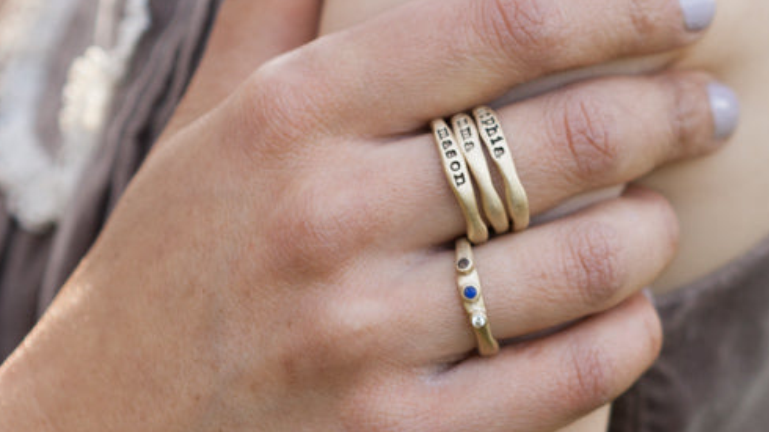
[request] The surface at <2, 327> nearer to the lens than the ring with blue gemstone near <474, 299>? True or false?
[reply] False
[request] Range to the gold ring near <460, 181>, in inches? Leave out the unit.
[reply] 11.1
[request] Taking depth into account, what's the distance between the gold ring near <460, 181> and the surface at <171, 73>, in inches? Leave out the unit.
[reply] 3.0
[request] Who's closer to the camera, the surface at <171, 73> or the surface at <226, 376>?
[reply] surface at <226, 376>
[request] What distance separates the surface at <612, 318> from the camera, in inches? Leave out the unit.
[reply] 11.8
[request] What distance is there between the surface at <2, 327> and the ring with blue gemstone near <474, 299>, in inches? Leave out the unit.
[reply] 5.0
